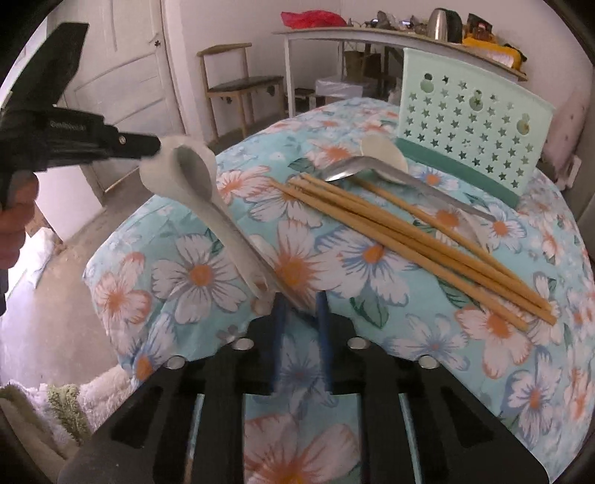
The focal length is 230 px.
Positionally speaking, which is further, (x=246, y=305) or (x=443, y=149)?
(x=443, y=149)

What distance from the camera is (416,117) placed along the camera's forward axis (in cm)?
20.3

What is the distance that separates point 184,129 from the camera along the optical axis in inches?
54.56

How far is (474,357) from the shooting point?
0.085 metres

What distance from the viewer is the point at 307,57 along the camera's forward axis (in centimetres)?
148.7

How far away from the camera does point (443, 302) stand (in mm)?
111

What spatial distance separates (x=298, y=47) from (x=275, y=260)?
205.5 cm

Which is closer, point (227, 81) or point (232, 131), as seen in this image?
point (227, 81)

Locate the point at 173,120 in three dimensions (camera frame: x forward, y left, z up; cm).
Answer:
(128.3, 95.2, 89.8)

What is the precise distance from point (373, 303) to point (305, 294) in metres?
0.035

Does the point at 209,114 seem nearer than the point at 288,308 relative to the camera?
No

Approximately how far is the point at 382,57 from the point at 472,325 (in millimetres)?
2116

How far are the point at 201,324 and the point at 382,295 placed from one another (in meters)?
0.094

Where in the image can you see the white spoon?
(192, 175)

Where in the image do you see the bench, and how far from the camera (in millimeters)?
[247, 83], 1017 millimeters

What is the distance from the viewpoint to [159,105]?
1.133 meters

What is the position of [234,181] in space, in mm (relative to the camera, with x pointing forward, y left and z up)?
(182, 59, 53)

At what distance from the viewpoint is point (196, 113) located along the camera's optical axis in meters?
1.194

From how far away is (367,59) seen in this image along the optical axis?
1.230 meters
